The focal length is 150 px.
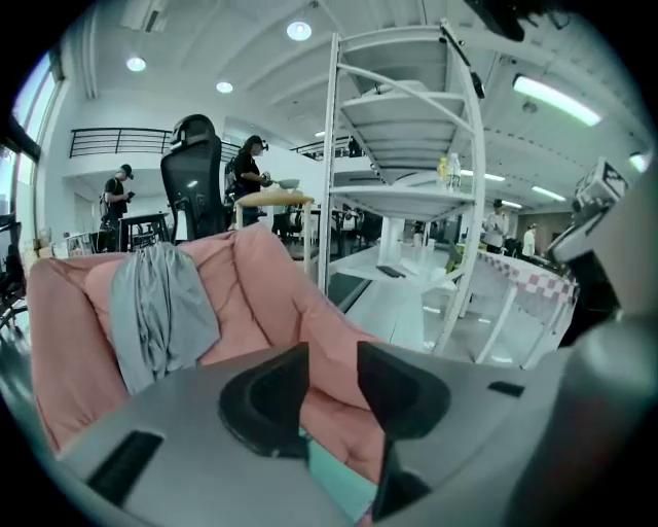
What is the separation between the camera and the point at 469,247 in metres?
0.422

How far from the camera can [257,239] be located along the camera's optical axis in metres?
0.450

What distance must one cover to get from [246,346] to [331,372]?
8.98 inches

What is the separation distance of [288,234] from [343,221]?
1.457 metres

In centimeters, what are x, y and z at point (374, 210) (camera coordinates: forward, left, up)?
(133.6, -40.2, 49.0)

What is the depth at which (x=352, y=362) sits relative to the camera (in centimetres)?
34.3

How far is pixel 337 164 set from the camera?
186.76 inches

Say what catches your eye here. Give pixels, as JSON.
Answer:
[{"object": "white rack", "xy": [411, 185]}]

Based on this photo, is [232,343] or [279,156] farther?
[279,156]

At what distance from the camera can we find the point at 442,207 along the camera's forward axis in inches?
27.30

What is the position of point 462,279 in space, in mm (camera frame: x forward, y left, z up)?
(451, -466, -54)

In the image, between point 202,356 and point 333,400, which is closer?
point 202,356

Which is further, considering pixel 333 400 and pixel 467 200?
pixel 467 200

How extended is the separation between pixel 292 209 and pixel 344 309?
3.407m

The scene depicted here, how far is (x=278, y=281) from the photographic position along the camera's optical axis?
16.42 inches

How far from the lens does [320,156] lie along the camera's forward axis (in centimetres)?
534.9

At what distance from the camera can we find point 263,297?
40.5 centimetres

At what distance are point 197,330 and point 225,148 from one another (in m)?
6.982
